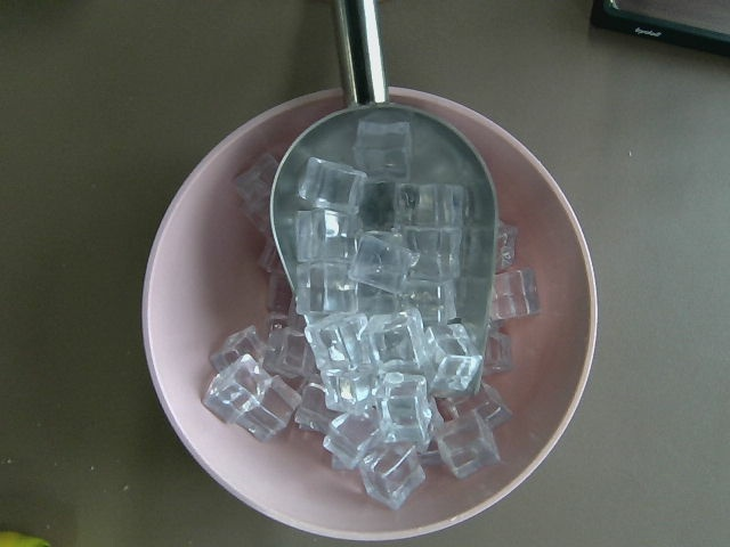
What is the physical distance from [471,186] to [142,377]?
0.233 metres

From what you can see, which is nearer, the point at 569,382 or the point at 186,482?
the point at 569,382

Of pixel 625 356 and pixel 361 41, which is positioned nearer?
pixel 361 41

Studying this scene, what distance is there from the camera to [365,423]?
0.815 feet

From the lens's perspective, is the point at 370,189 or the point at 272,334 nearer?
the point at 370,189

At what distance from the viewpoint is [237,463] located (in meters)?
0.248

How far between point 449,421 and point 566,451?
11.7 centimetres

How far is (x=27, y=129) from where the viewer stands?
32.6cm

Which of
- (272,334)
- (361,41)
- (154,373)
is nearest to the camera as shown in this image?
(361,41)

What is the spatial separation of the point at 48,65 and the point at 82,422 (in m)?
0.224

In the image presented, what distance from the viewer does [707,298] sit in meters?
0.335

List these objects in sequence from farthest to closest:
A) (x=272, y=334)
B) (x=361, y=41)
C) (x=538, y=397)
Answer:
(x=272, y=334) → (x=538, y=397) → (x=361, y=41)

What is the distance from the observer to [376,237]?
9.67 inches

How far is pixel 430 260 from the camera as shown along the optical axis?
243mm

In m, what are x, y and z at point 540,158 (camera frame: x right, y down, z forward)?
(0.111, -0.071, 0.333)

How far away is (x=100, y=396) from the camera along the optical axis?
12.90 inches

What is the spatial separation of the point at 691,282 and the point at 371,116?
24.3 cm

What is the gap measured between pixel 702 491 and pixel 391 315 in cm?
25.5

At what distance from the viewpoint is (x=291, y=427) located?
0.930 feet

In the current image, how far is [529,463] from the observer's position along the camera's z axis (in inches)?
9.38

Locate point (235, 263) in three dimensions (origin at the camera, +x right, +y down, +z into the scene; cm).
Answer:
(-7.2, -0.4, 29.1)

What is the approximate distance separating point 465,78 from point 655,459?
0.890 feet

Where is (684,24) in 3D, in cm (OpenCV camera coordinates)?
(19.8, -15.3, 32.4)
